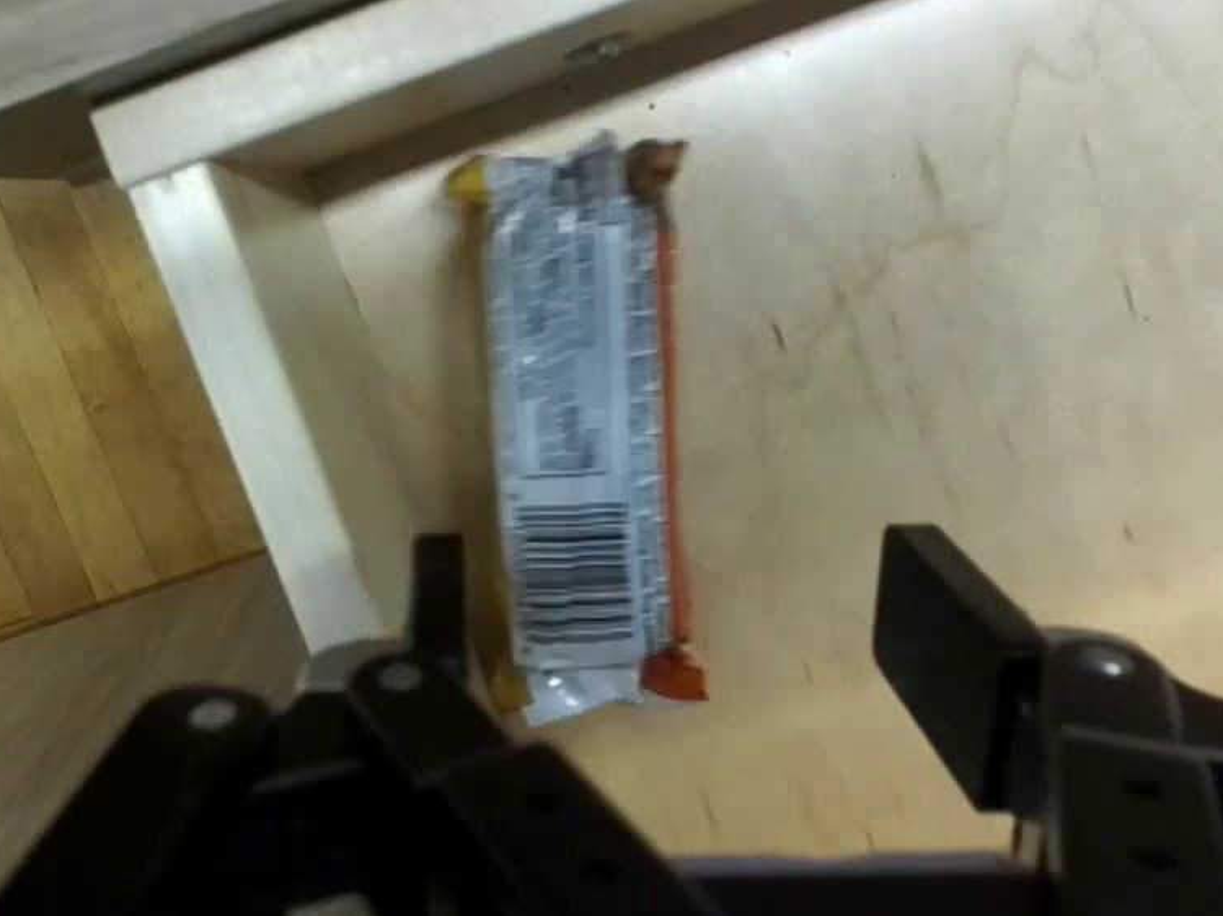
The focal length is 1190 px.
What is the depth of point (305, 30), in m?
0.167
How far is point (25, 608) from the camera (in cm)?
103.7
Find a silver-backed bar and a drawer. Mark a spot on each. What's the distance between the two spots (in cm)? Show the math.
Silver-backed bar: at (571, 414), depth ≈ 24.1 cm
Drawer: at (1005, 333), depth ≈ 26.1 cm
Offset in the image plane ≈ 9.9 cm
Depth offset = 26.1 − 24.1 = 2.0 cm
Distance = √(offset in the image plane² + depth offset²) = √(9.9² + 2.0²) = 10.1 cm
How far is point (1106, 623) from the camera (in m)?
0.275
